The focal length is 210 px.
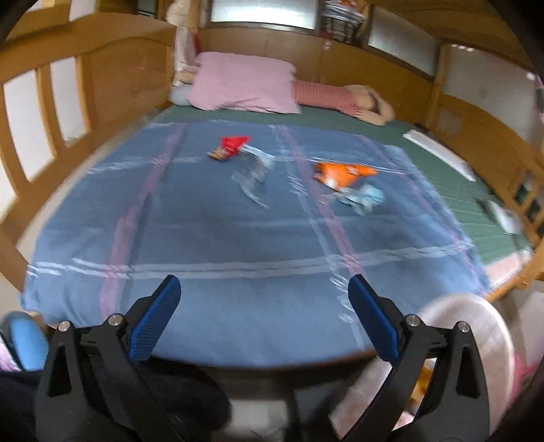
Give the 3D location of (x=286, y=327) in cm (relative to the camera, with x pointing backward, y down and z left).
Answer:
(-22.2, 12.8, -2.7)

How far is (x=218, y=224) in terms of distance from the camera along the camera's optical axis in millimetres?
326

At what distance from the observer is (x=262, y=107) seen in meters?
0.80

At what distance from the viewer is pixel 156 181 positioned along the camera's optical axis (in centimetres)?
39.1

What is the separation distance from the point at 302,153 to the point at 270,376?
50.8 centimetres

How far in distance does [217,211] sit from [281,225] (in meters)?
0.11

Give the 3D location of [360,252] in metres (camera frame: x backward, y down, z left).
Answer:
(-0.309, 0.055, -0.156)

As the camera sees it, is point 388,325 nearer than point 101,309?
Yes

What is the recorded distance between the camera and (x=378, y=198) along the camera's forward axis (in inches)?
14.25

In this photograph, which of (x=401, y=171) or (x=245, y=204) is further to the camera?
(x=401, y=171)

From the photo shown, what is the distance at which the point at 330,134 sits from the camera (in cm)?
69.5

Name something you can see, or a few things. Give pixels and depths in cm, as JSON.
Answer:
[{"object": "orange wrapper", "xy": [343, 173], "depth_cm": 42.4}, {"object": "mask", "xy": [364, 197], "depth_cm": 36.3}, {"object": "red wrapper", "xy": [231, 146], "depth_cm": 42.0}]

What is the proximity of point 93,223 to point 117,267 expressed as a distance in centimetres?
12.9

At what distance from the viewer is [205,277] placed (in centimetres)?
25.7

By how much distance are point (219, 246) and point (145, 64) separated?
0.82 metres

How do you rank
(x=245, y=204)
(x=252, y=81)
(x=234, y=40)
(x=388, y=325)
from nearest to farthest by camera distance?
1. (x=388, y=325)
2. (x=245, y=204)
3. (x=252, y=81)
4. (x=234, y=40)

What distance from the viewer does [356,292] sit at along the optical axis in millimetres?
95

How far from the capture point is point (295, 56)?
3.598ft
